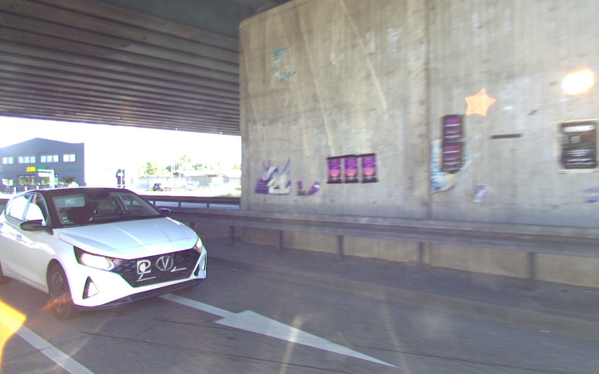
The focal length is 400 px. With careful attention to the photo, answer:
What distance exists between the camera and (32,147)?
61.7m

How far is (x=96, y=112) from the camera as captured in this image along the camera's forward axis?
19.8m

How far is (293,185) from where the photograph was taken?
7.67m

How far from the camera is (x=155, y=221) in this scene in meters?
5.78

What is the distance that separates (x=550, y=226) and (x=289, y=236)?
448 centimetres

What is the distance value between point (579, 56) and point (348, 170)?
11.4 ft

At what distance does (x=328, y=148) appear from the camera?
23.4ft

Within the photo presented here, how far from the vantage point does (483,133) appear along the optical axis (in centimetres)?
552

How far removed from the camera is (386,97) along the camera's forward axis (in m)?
6.43

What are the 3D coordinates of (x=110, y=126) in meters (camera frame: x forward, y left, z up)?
(24.07, 11.53, 3.59)

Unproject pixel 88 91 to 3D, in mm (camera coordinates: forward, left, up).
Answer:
(15739, 8443, 3703)

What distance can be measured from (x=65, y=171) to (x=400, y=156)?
65312mm

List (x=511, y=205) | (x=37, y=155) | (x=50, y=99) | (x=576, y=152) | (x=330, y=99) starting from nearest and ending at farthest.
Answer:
(x=576, y=152) → (x=511, y=205) → (x=330, y=99) → (x=50, y=99) → (x=37, y=155)

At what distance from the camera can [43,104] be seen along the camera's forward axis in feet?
57.6

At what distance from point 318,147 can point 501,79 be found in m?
3.11

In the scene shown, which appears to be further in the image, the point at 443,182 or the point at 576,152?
the point at 443,182

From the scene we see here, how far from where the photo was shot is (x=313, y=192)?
7352 millimetres

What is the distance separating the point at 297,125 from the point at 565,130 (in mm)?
4219

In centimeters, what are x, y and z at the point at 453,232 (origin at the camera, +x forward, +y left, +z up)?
(496, -187, -54)

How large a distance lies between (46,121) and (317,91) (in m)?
20.6

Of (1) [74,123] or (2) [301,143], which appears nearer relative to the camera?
(2) [301,143]

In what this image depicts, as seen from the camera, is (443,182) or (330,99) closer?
(443,182)

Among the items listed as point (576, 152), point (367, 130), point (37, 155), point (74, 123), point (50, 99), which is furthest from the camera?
point (37, 155)
